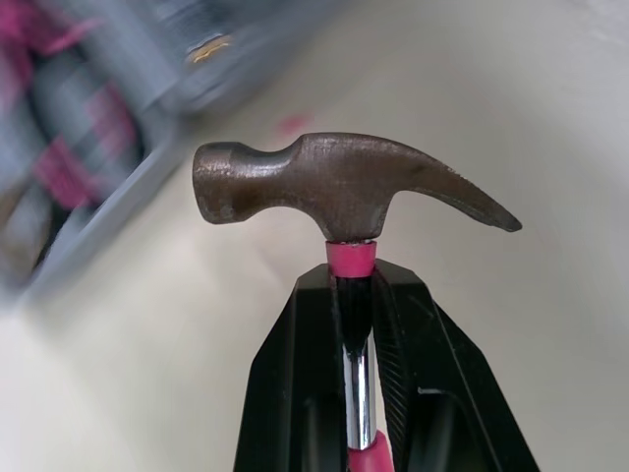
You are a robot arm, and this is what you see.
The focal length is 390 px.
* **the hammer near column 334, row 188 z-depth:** 8.4 cm.
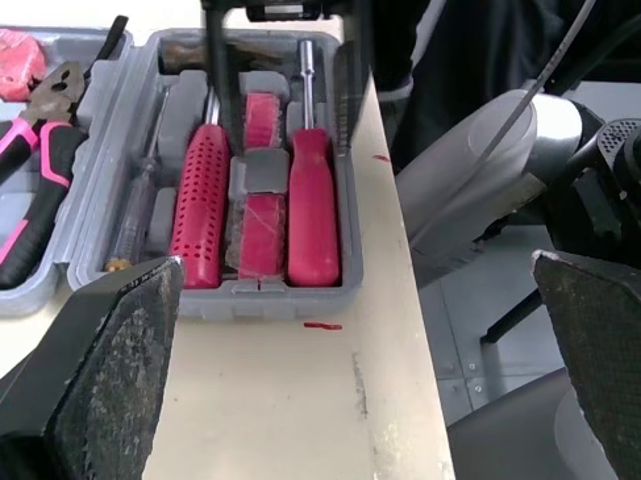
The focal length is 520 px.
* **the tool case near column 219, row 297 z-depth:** 19.8 cm.
